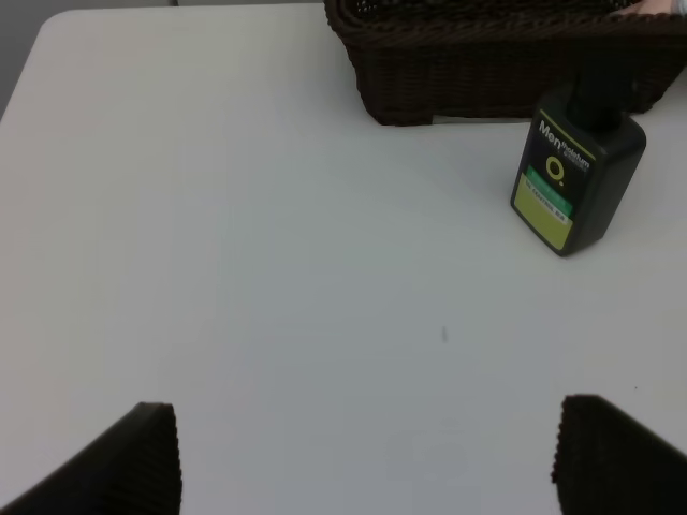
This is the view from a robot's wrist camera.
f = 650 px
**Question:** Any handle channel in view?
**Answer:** no

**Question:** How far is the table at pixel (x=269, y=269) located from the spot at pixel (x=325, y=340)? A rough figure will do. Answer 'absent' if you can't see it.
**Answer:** approximately 7 centimetres

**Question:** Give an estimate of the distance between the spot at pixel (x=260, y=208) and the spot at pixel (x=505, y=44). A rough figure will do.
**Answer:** approximately 20 centimetres

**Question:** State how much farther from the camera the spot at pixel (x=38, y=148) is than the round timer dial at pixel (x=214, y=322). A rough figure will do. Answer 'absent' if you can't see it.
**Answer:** absent

